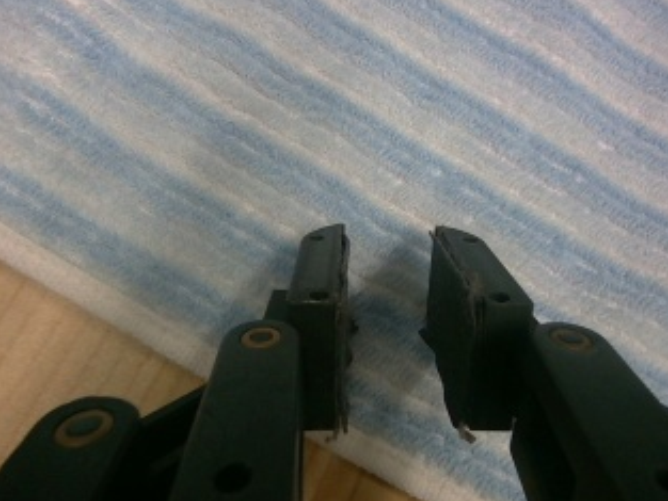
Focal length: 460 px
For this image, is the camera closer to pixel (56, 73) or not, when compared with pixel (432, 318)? no
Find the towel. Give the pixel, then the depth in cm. (534, 124), 13.6 centimetres
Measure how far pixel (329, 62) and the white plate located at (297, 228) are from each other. The camera can't see the white plate from here.
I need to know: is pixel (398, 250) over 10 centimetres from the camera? yes
